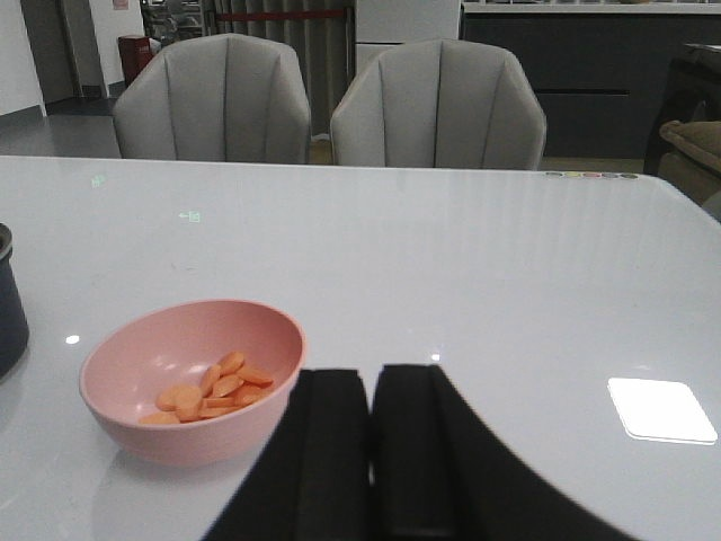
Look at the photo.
Q: please estimate depth for pixel <254, 472>
Roughly is fine.
A: 8 centimeters
Q: please estimate depth for pixel <474, 152>
Roughly is fine.
A: 116 centimeters
Q: please estimate depth for pixel <273, 485>
Roughly is fine.
A: 8 centimeters
Q: please estimate depth for pixel <607, 448>
Roughly is fine.
A: 35 centimeters
Q: please estimate depth for pixel <425, 460>
Roughly is fine.
A: 9 centimeters
Q: please estimate depth for pixel <660, 333>
Roughly is fine.
A: 46 centimeters
